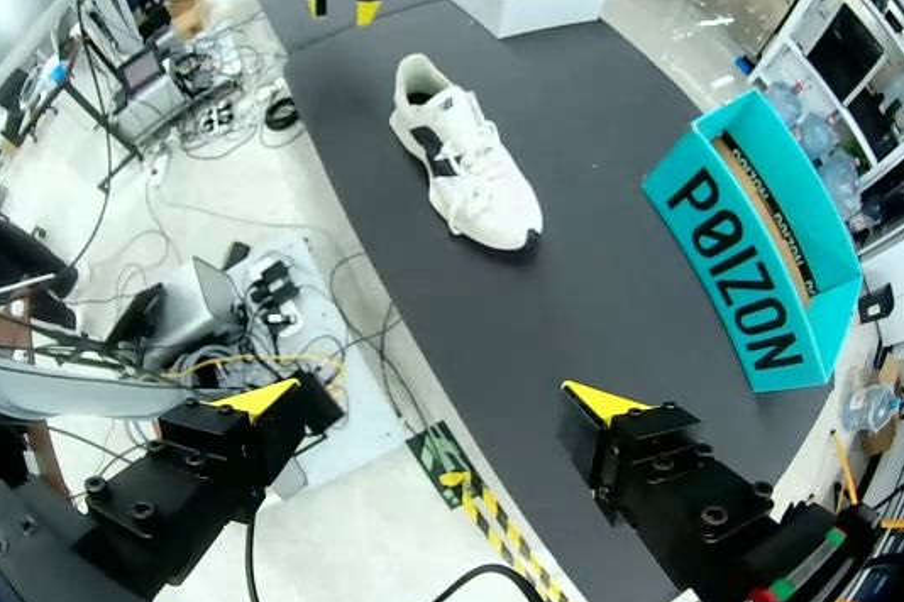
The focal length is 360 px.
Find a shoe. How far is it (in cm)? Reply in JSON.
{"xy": [464, 163], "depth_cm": 41.2}
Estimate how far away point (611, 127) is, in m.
0.519
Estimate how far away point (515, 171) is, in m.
0.419
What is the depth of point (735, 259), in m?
0.351
